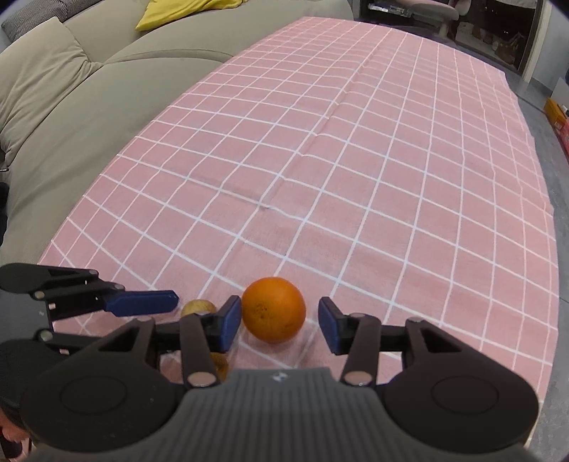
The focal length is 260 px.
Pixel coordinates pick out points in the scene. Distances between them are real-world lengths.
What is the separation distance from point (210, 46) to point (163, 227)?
21.46 inches

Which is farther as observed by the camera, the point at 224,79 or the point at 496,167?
the point at 224,79

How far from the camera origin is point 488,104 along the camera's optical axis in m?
0.322

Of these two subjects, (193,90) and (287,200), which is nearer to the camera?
(287,200)

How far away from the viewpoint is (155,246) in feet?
0.761

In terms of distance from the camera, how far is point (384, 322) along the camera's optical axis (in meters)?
0.181

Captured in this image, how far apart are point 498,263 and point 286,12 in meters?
0.928

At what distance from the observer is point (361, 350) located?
0.237 feet

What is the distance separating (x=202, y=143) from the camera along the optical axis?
0.298 meters

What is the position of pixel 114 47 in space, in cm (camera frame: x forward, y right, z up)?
(68.0, -65.3, 75.2)

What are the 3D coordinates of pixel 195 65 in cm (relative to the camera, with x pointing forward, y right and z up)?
(47.3, -19.0, 38.4)

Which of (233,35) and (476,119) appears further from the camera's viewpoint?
(233,35)

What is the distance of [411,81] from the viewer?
351mm

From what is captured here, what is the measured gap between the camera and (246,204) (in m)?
0.244

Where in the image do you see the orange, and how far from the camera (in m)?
(274, 309), 0.158 m

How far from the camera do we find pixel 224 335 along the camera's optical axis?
0.099m

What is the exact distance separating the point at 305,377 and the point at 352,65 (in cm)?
47.8
